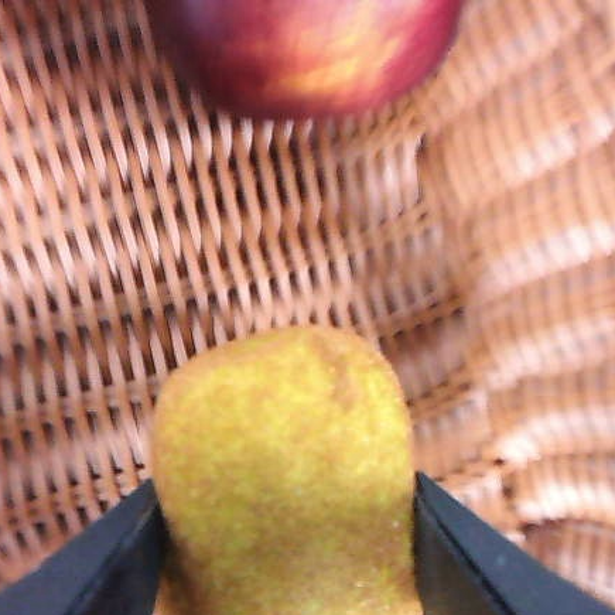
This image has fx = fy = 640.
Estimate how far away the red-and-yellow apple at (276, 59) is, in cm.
12.9
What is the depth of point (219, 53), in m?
0.12
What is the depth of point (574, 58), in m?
0.12
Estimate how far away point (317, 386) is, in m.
0.11
